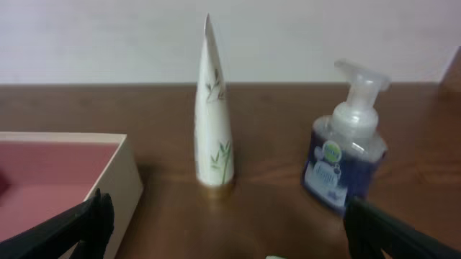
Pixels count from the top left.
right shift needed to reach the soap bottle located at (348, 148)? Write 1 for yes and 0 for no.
1

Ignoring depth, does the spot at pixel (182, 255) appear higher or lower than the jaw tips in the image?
In the image, the spot at pixel (182, 255) appears lower than the jaw tips.

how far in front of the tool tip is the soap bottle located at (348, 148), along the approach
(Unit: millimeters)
Something like 133 mm.

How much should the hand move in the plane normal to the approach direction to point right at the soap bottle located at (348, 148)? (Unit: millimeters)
It's 119 mm right and 44 mm down in the gripper's frame.

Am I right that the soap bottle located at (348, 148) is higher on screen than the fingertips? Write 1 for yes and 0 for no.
1.

